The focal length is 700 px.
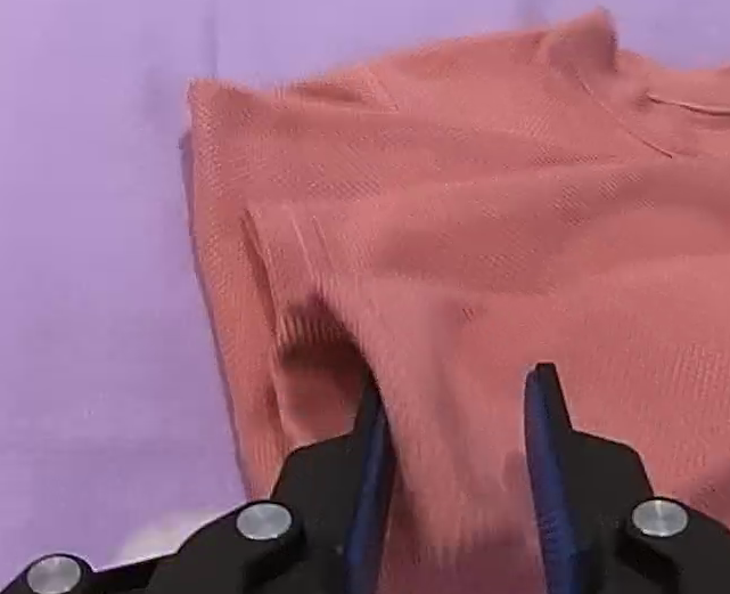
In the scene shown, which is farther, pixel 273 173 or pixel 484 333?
pixel 273 173

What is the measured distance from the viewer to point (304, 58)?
0.235 metres

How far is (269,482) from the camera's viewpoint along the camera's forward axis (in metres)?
0.143

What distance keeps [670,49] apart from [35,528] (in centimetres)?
30.1

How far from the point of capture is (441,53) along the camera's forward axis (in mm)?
237

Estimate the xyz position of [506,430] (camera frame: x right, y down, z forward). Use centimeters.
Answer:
(2.9, 2.8, 14.4)

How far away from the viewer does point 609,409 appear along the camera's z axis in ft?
0.501

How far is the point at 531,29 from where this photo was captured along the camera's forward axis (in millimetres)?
249

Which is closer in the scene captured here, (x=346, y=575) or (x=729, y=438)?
(x=346, y=575)

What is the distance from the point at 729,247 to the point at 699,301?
5.4 cm

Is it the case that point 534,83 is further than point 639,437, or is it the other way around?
point 534,83

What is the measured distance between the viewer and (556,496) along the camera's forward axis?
0.089 meters

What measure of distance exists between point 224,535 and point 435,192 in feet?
0.416

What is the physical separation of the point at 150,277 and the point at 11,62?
0.348 ft

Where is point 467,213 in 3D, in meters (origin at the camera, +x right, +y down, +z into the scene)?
(0.027, -0.022, 0.184)

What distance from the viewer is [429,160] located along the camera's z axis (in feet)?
0.654

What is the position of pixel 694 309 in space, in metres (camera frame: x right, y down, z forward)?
(0.084, 0.005, 0.167)

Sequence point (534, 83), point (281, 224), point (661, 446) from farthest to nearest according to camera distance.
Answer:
point (534, 83) → point (281, 224) → point (661, 446)

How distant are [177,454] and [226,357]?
25 mm

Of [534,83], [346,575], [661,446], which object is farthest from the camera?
[534,83]

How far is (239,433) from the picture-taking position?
151 millimetres

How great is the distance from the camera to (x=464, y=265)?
17.7 centimetres

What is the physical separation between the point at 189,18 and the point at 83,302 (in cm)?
12.5
